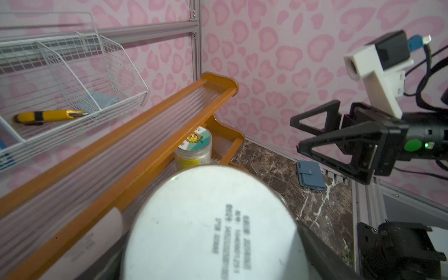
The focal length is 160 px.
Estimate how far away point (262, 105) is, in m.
0.69
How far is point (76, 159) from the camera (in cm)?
20.4
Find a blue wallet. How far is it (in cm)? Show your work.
Pixel: (308, 168)
Edges: (298, 177), (322, 173)
Span in the image = √((322 - 298)² + (177 - 173)²) = 24 px
Actual span ≈ 8.7 cm
Distance = focal length × actual span / span in the image = 160 × 8.7 / 24 = 58.0 cm
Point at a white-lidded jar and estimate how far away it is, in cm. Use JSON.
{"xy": [193, 151], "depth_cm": 29.8}
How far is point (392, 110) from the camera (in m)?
0.18
